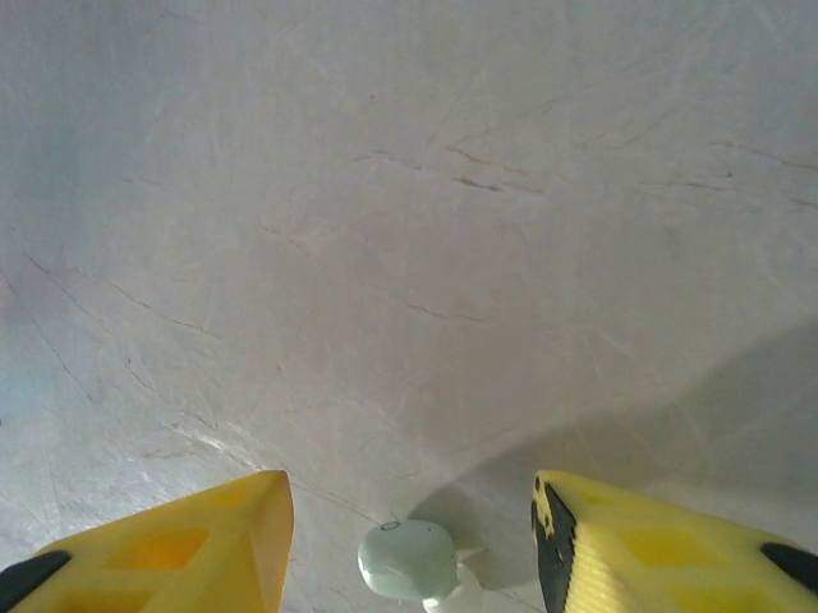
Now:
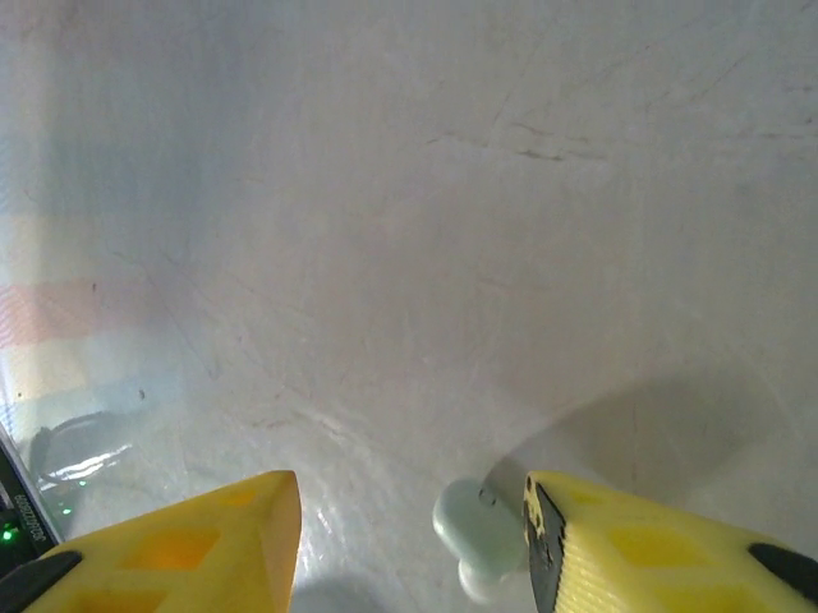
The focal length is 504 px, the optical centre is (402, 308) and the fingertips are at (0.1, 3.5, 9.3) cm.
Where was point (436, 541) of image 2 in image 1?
[358, 576]
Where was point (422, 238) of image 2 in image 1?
[347, 259]
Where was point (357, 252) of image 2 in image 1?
[273, 270]
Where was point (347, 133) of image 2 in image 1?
[263, 140]
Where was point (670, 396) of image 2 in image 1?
[599, 429]
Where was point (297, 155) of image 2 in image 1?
[202, 159]
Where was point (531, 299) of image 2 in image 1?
[463, 329]
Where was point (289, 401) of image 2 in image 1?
[190, 430]
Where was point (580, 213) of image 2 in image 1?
[516, 246]
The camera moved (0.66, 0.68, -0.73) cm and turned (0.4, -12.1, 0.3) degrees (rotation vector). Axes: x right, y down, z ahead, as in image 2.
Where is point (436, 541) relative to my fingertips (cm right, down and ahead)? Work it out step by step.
Match in image 1: (358, 576)
Lens distortion: small
Without the rotation = (358, 576) rotated by (-0.4, 12.1, -0.3) degrees = (466, 582)
Parallax in y = 582 - 541 = 41 px
Pixels from centre = 582 - 308 = 274 px
Depth = (focal length × move down - pixels from centre × move ahead) / parallax = (504 × 0.68 - 274 × (-0.73)) / 41 = (342.72 - (-200.02)) / 41 = 542.74 / 41 = 13.2 cm
Right of the camera = (x - centre x) × depth / focal length = (436 - 402) × 13.2 / 504 = 0.9 cm
Down from the camera = (y - centre y) × depth / focal length = (541 - 308) × 13.2 / 504 = 6.1 cm
Offset = (right, down, depth) - fingertips = (0.9, 6.1, 13.2) - (0.1, 3.5, 9.3) = (0.8, 2.6, 3.9) cm
Between the fingers? no
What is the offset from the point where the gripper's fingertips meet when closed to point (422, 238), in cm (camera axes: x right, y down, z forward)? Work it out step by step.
Match in image 1: (347, 259)
Lens distortion: small
Without the rotation = (347, 259) rotated by (-0.4, 12.1, -0.3) degrees = (454, 263)
Parallax in x = 454 - 422 = 32 px
Pixels from centre = 454 - 402 = 52 px
Depth = (focal length × move right - pixels from centre × move ahead) / parallax = (504 × 0.66 - 52 × (-0.73)) / 32 = (332.64 - (-37.96)) / 32 = 370.6 / 32 = 11.6 cm
Right of the camera = (x - centre x) × depth / focal length = (422 - 402) × 11.6 / 504 = 0.5 cm
Down from the camera = (y - centre y) × depth / focal length = (238 - 308) × 11.6 / 504 = -1.6 cm
Offset = (right, down, depth) - fingertips = (0.5, -1.6, 11.6) - (0.1, 3.5, 9.3) = (0.4, -5.1, 2.3) cm
Between the fingers? no
